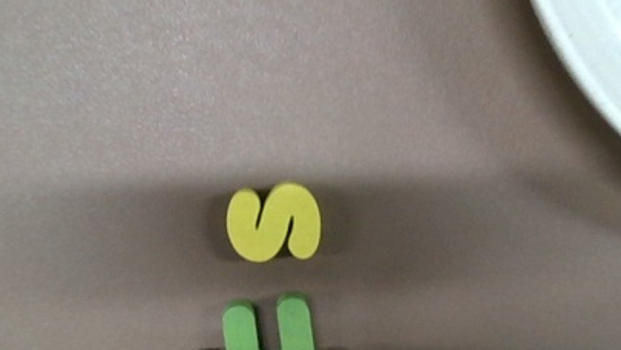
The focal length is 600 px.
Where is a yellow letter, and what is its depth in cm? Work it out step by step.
Pixel: (258, 231)
Endpoints: (227, 225), (318, 219)
Size in pixels = √((318 − 227)² + (225 − 219)²) = 91 px
Real size ≈ 2.4 cm
Distance = focal length × real size ÷ size in pixels = 600 × 2.4 ÷ 91 = 15.8 cm
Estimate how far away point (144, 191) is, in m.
0.16
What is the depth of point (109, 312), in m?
0.16
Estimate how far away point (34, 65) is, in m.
0.16
